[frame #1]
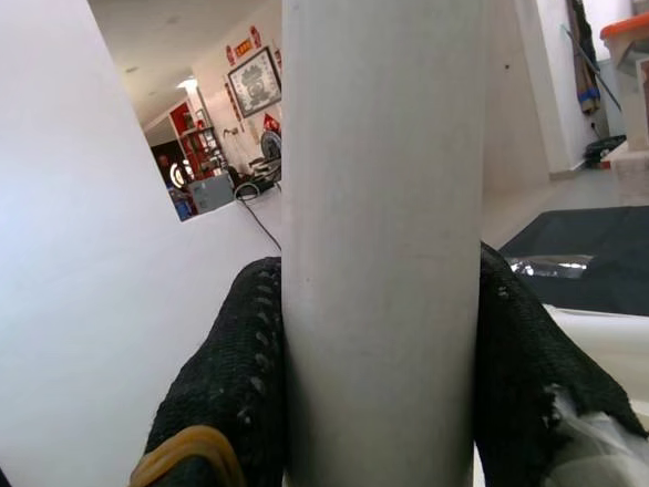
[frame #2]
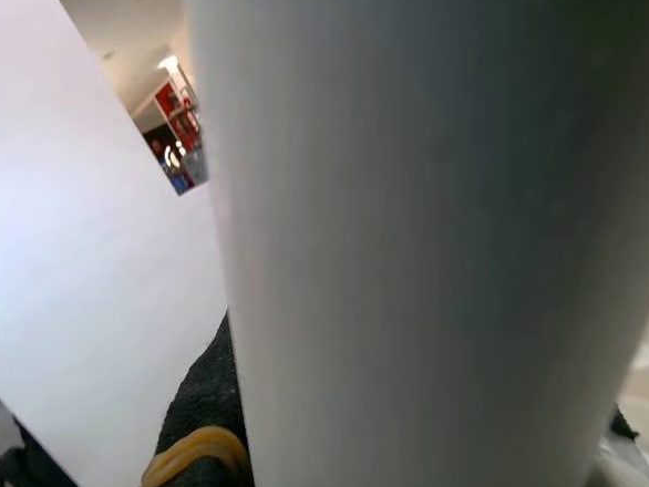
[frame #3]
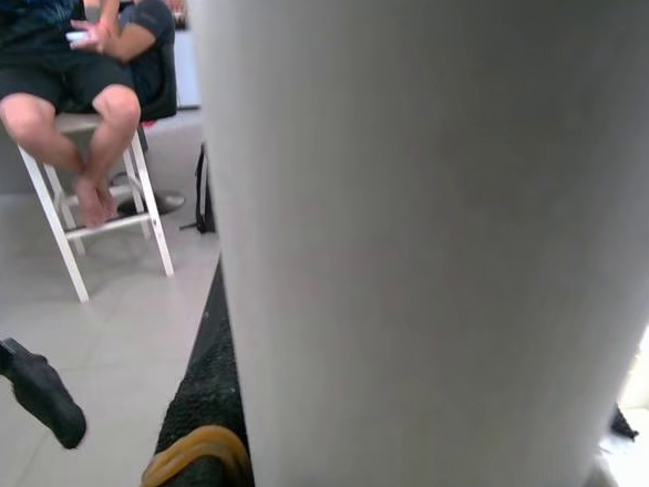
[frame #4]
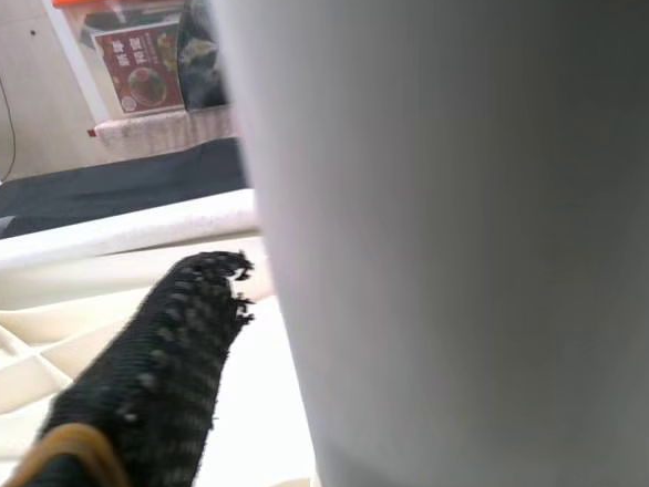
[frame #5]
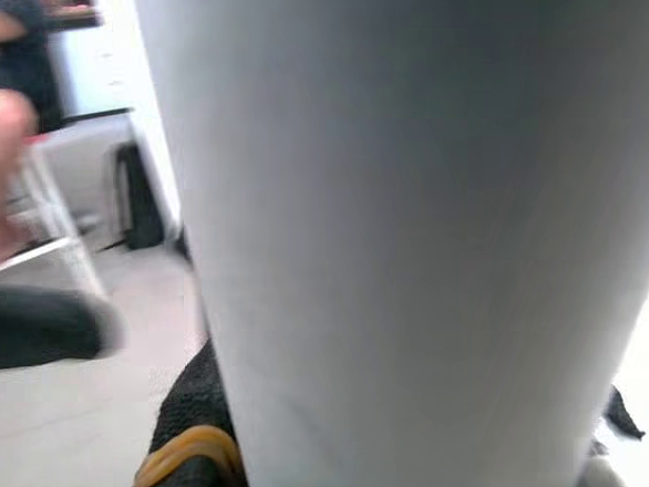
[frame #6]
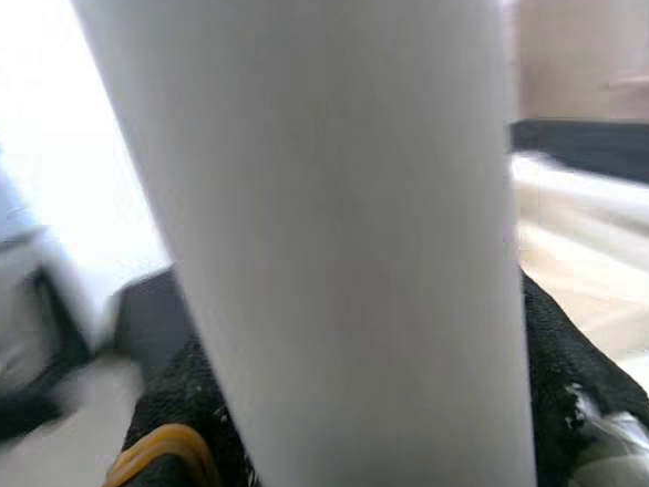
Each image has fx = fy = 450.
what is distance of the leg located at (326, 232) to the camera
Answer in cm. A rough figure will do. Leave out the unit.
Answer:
5
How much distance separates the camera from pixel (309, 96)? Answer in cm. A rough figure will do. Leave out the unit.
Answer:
5
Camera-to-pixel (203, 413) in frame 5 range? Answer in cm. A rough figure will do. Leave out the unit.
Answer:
7
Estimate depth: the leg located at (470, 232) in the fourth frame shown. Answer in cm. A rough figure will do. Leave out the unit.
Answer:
4
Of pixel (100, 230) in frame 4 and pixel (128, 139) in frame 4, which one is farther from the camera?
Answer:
pixel (128, 139) in frame 4
